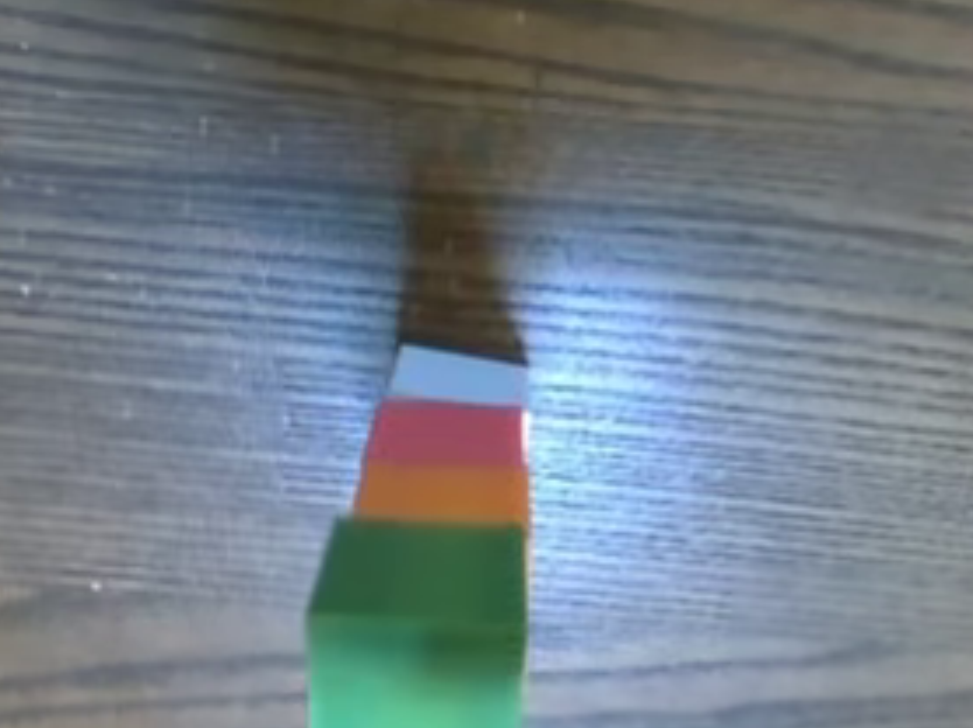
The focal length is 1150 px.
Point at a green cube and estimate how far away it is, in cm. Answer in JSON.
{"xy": [418, 614], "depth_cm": 13.5}
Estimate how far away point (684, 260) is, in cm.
21.5
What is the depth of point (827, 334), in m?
0.22
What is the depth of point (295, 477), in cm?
23.5
